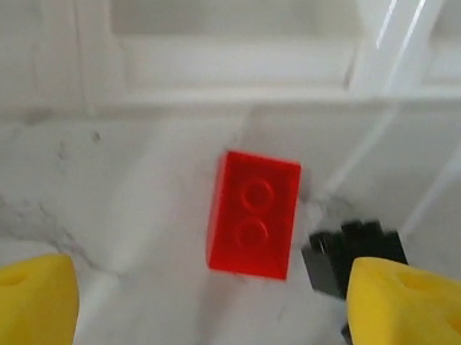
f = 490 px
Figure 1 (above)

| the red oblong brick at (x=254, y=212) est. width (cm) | 3.4 |
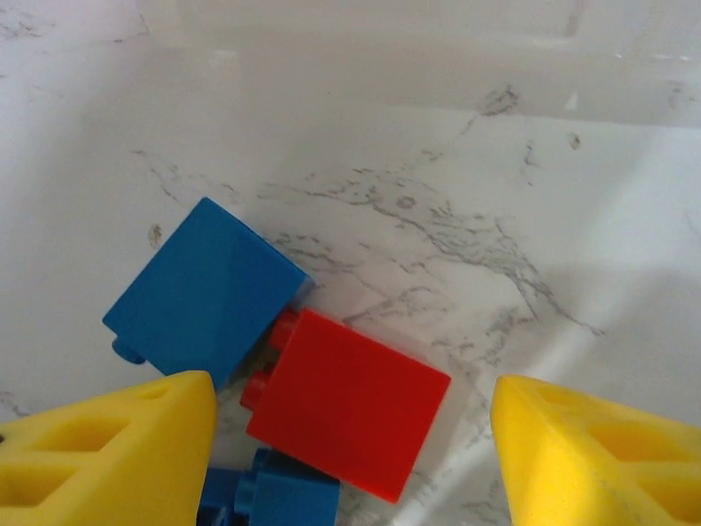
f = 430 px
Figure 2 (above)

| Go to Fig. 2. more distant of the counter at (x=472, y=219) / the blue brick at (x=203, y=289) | counter |
